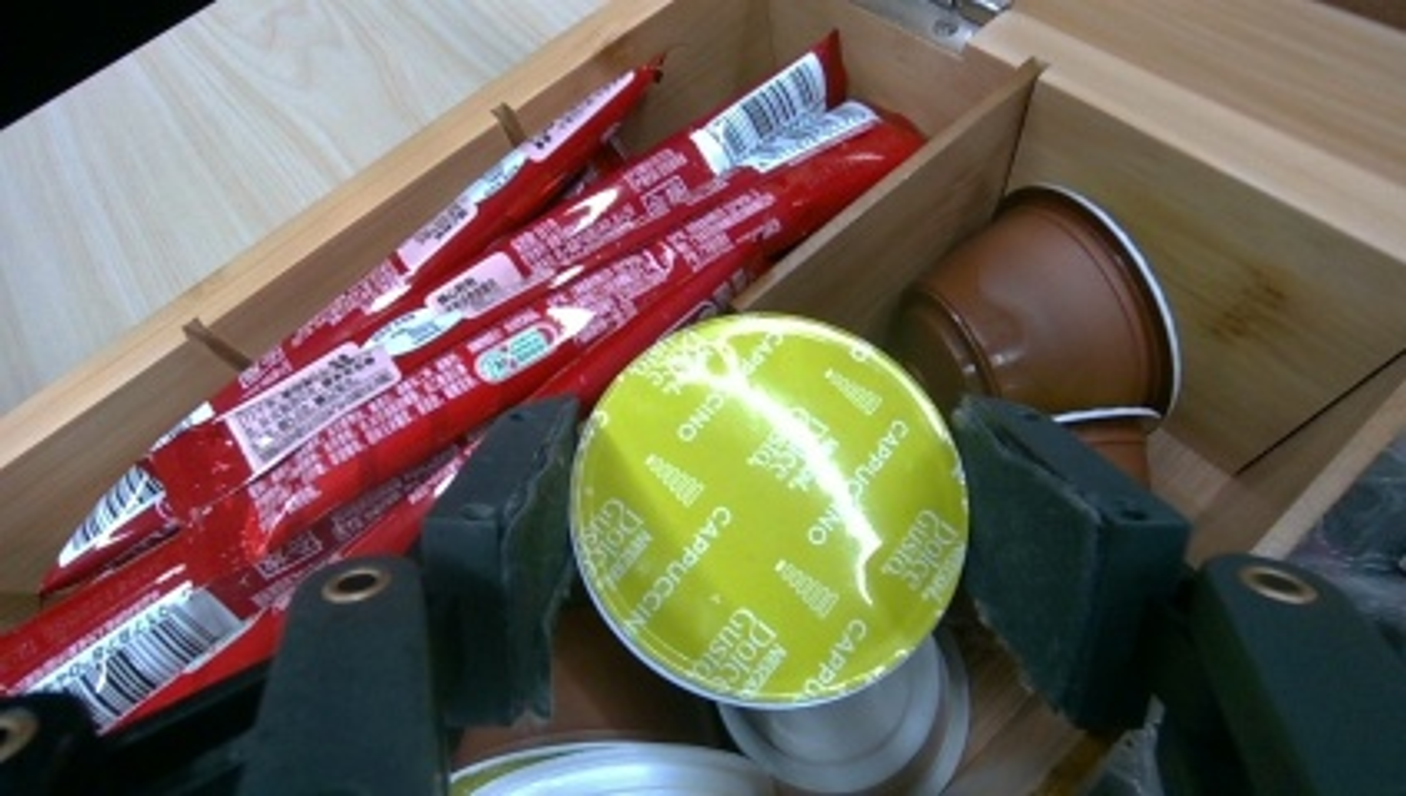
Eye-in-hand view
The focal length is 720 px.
which is nearer, the yellow-lidded cappuccino capsule near 767,499 or the brown capsule near 1039,313
The closer one is the yellow-lidded cappuccino capsule.
